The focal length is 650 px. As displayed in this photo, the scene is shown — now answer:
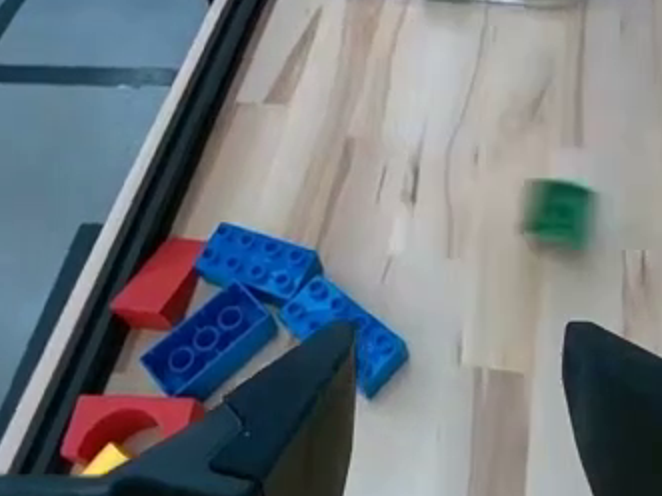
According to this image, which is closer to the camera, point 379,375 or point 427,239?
point 379,375

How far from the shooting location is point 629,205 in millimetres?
357

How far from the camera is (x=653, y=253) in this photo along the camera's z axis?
1.110 ft

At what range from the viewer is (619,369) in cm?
7.9

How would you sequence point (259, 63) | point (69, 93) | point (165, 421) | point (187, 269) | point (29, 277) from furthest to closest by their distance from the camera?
point (69, 93)
point (29, 277)
point (259, 63)
point (187, 269)
point (165, 421)

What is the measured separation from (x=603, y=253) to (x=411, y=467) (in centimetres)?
15.6

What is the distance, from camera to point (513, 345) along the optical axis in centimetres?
33.0

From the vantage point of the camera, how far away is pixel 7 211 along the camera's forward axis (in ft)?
5.34

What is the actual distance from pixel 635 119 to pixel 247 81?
0.881 feet

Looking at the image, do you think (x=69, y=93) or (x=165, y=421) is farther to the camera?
(x=69, y=93)

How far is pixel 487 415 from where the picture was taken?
0.31 metres

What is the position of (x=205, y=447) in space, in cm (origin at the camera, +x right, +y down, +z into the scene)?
(-1.2, 1.9, 6.5)

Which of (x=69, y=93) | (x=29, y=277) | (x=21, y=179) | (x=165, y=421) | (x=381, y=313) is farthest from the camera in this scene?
(x=69, y=93)

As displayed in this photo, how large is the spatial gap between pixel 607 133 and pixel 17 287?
142.1 centimetres

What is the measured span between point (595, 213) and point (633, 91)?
0.10 m

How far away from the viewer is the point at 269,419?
0.07 metres

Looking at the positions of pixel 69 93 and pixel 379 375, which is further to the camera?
pixel 69 93

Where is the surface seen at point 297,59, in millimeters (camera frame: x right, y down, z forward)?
(-23, -138, 476)

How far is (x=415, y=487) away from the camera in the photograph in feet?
1.00

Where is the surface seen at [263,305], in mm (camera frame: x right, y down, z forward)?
(-36, 32, 368)

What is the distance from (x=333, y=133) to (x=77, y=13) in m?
1.83

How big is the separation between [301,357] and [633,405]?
0.04 meters

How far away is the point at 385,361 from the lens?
1.051 feet
